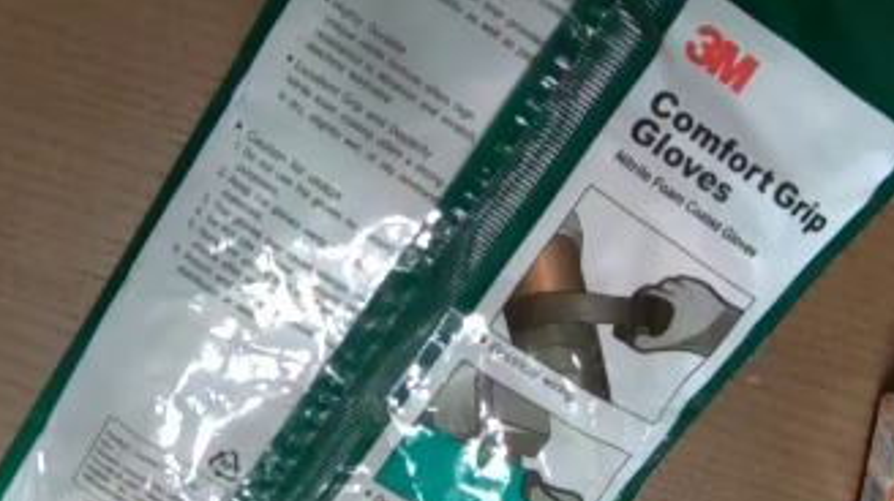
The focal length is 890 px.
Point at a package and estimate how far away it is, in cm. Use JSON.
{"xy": [658, 1], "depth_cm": 17.9}
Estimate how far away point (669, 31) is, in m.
0.180
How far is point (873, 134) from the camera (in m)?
0.187
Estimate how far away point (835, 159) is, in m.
0.188
